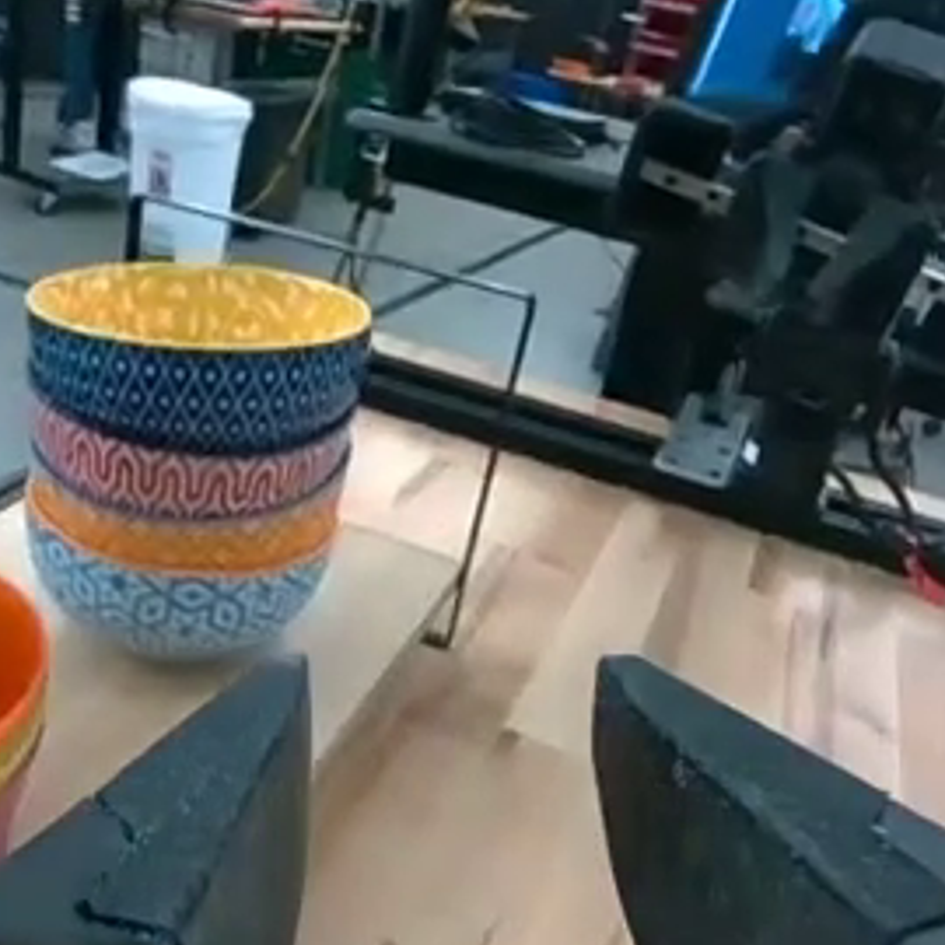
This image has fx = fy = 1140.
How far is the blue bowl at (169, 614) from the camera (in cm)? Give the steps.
True span: about 9.5 cm
Edge pixels: (37, 576), (297, 612)
Apparent span = sqrt((297 - 37)^2 + (612 - 576)^2) = 262 px
Distance = focal length * true span / apparent span = 1140 * 9.5 / 262 = 41.3 cm
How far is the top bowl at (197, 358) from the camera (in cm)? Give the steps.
True span: about 11.1 cm
Edge pixels: (33, 358), (365, 358)
Apparent span = 365 - 33 = 332 px
Distance = focal length * true span / apparent span = 1140 * 11.1 / 332 = 38.1 cm
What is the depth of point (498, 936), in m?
0.410
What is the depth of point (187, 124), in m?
4.124
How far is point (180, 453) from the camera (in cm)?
36.7
